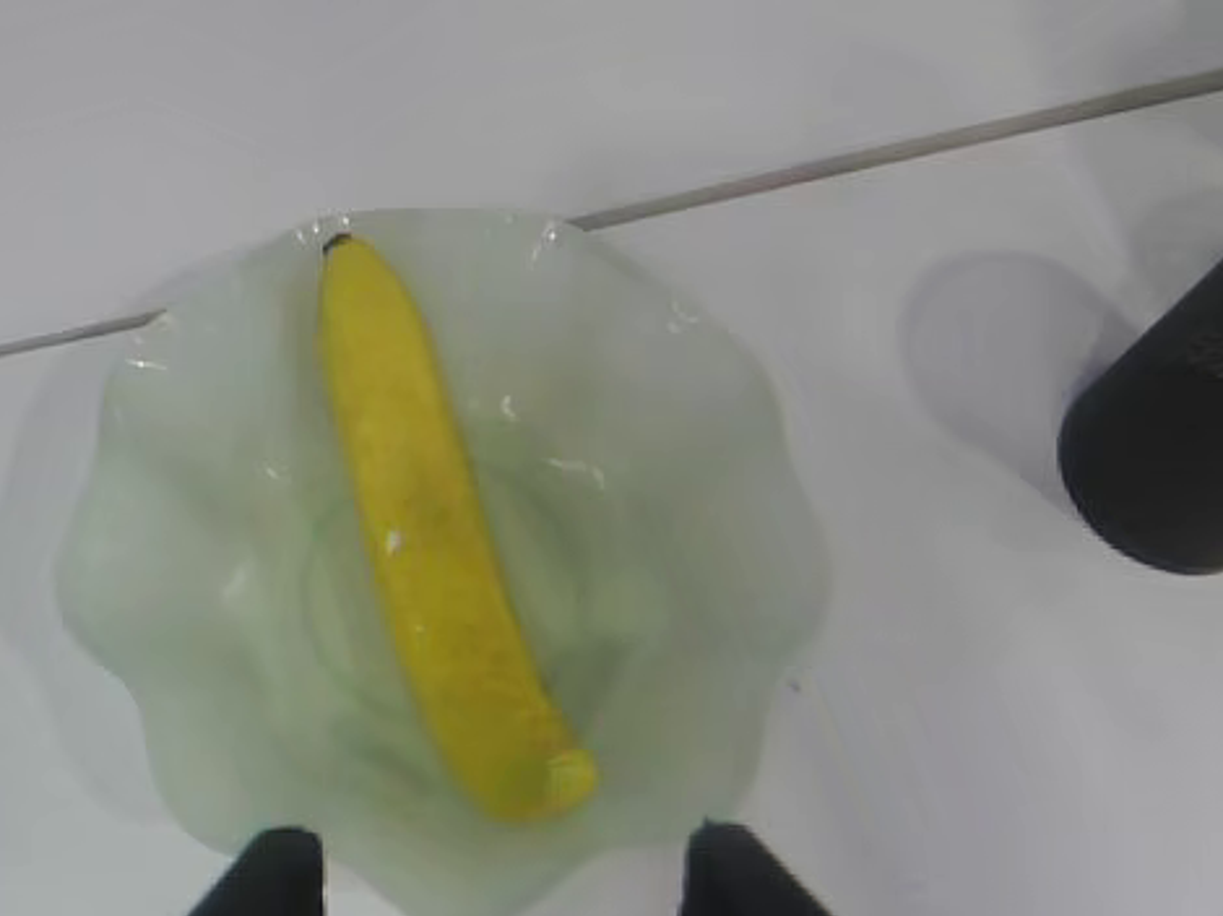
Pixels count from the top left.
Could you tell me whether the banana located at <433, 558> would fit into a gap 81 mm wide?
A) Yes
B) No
A) Yes
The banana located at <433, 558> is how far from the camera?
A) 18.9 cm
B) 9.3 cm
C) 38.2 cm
C) 38.2 cm
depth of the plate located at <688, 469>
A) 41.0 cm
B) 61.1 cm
A) 41.0 cm
